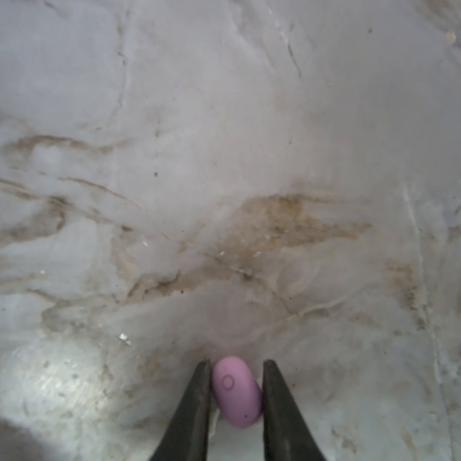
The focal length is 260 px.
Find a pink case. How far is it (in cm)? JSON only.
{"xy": [236, 391], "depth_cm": 8.7}
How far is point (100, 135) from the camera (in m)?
0.089
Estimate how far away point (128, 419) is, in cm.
9.3
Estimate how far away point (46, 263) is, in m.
0.086
